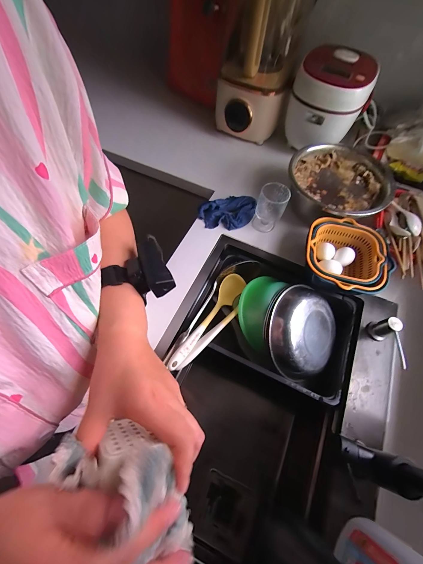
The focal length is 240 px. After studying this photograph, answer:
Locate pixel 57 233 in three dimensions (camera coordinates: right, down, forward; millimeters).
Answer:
(-124, -39, 192)

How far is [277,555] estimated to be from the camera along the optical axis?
0.19 m

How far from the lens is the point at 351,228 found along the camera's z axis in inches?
21.83

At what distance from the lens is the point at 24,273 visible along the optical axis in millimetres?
185

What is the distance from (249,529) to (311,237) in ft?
2.19

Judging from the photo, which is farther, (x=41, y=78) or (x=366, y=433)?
(x=366, y=433)

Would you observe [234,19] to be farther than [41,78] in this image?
Yes

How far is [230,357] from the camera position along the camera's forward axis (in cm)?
50.1

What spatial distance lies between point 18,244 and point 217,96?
85.5 cm

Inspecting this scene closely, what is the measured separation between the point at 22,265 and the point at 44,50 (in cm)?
15.0

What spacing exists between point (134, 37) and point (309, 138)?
94.1 cm

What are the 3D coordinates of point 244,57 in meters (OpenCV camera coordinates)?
(0.096, -0.642, 0.681)

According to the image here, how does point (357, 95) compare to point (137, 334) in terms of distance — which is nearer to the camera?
point (137, 334)

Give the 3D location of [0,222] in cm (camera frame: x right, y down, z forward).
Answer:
(-14.4, -4.1, 16.2)

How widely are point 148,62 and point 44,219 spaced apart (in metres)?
1.24

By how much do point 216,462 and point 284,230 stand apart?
62.0cm

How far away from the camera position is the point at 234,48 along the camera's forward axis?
68.3 cm

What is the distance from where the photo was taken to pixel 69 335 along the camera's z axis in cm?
23.4

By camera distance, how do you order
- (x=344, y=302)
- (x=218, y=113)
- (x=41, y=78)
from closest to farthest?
(x=41, y=78), (x=344, y=302), (x=218, y=113)

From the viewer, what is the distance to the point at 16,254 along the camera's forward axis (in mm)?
175

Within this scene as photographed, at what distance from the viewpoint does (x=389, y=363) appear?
492 millimetres

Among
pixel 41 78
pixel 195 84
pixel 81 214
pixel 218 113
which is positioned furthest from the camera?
pixel 195 84

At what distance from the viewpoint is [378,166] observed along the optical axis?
0.64 m
